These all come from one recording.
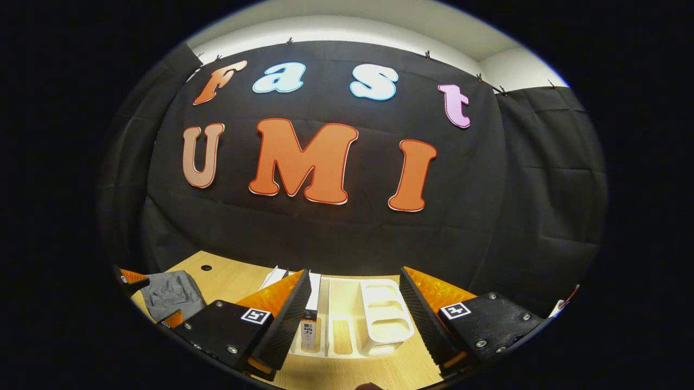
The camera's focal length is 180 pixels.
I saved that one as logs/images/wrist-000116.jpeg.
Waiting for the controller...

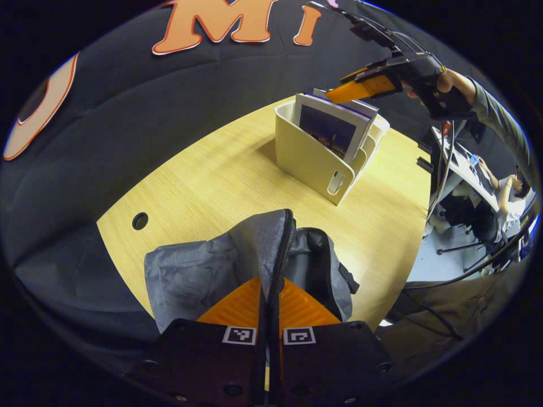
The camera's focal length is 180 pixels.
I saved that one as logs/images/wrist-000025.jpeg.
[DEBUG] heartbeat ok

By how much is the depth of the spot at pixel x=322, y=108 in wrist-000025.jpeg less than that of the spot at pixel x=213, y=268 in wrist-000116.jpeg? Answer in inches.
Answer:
9.0 in
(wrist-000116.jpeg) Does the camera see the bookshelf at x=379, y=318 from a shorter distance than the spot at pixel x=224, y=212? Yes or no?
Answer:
yes
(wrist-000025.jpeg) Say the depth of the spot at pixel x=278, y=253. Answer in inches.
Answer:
around 5.1 in
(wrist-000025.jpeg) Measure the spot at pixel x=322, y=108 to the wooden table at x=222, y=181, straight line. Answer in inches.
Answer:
around 13.4 in
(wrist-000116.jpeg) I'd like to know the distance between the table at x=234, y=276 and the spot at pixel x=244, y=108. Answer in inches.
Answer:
around 30.6 in
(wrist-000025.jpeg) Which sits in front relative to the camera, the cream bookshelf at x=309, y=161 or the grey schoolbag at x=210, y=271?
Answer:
the grey schoolbag
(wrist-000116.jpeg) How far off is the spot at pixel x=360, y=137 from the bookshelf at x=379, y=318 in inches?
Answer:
around 23.6 in
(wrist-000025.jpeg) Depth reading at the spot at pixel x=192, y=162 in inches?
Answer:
around 21.2 in
